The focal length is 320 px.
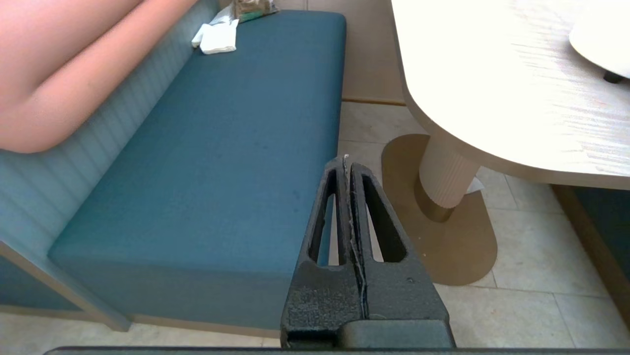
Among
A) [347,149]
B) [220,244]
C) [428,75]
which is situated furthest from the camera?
[347,149]

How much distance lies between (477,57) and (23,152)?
2.458ft

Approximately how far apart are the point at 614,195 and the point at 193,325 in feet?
4.610

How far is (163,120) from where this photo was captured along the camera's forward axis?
0.869 m

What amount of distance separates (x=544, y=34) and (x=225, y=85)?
0.794 metres

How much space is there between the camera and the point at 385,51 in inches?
61.51

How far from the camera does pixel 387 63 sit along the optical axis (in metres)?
1.612

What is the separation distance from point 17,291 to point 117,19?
2.229 ft

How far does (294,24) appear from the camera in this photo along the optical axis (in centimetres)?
126.8

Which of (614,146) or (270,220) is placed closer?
(614,146)

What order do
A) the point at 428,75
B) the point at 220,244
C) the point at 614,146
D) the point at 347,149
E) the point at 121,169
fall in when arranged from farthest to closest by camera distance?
the point at 347,149 > the point at 121,169 > the point at 220,244 > the point at 428,75 > the point at 614,146

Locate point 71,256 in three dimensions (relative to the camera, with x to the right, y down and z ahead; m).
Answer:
(-0.461, 0.146, 0.605)

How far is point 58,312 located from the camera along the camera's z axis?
0.903 metres

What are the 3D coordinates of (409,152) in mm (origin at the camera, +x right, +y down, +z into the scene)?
(428, -126, 1475)

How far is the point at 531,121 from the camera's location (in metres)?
0.394

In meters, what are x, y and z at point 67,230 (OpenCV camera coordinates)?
(-0.490, 0.100, 0.633)

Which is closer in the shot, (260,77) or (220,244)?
(220,244)

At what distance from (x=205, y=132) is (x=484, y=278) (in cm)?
102.3

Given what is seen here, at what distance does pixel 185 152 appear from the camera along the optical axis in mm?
781

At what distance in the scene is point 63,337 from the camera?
3.046 feet

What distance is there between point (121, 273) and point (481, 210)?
3.972ft

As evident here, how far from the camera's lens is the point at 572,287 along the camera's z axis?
1093 mm

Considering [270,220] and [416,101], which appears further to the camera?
[270,220]
